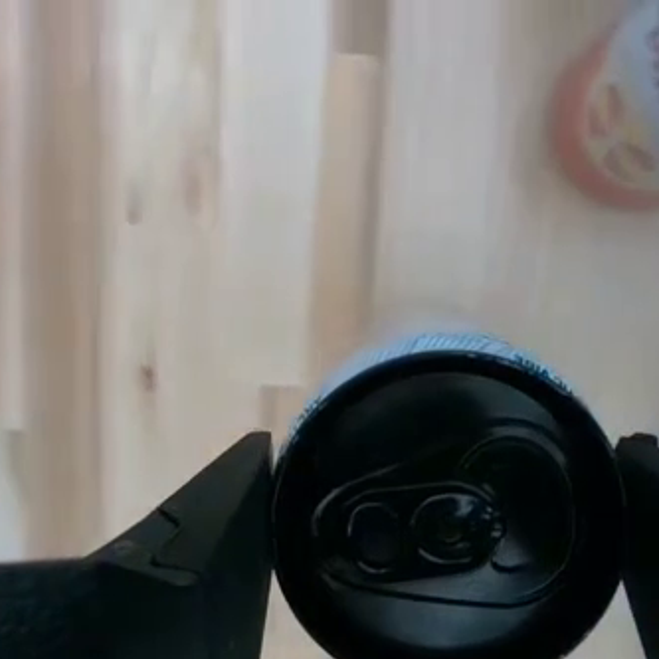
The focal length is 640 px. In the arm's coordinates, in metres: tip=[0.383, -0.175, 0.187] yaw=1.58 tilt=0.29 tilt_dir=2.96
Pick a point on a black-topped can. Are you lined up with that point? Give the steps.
Black-topped can: at (446, 519)
Going straight down, the gripper lands at: (450, 470)
Gap right in the image ≈ -0.003 m
Gap up in the image ≈ -0.003 m
Image right, in the arm's axes = (cos(yaw), sin(yaw)) = (cos(1.58), sin(1.58)) = (-0.009, 1.000)
Image up, in the arm's axes = (-sin(yaw), cos(yaw)) = (-1.000, -0.009)
Move = gap right × image right + gap up × image up = -0.003 × (-0.009, 1.000) + (-0.003) × (-1.000, -0.009) = (0.003, -0.003) m
New position = tip + move = (0.383, -0.175) + (0.003, -0.003) = (0.386, -0.178) m
Distance to move = √(0.003² + (-0.003)²) = 0.004 m
Lined up (within 0.02 m)? 0.004 < 0.02, so yes
